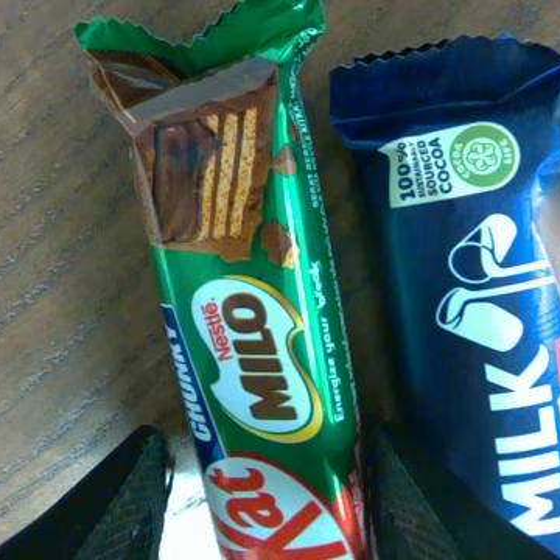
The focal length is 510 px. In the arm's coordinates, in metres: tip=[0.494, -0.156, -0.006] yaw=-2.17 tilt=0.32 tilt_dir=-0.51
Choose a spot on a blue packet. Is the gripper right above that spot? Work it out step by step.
Blue packet: pixel (451, 109)
Spot straight below the gripper: (262, 463)
Gap right in the image ~ 0.029 m
Gap up in the image ~ 0.062 m
Image right, in the arm's axes = (cos(yaw), sin(yaw)) = (cos(-2.17), sin(-2.17)) = (-0.564, -0.826)
Image up, in the arm's axes = (-sin(yaw), cos(yaw)) = (0.826, -0.564)
Move = gap right * image right + gap up * image up = 0.029 * (-0.564, -0.826) + 0.062 * (0.826, -0.564) = (0.035, -0.059) m
Goal = tip + move = (0.494, -0.156) + (0.035, -0.059) = (0.529, -0.215) m
Distance to move = sqrt(0.035**2 + (-0.059)**2) = 0.069 m
Lined up (within 0.02 m)? 0.069 >= 0.02, so no
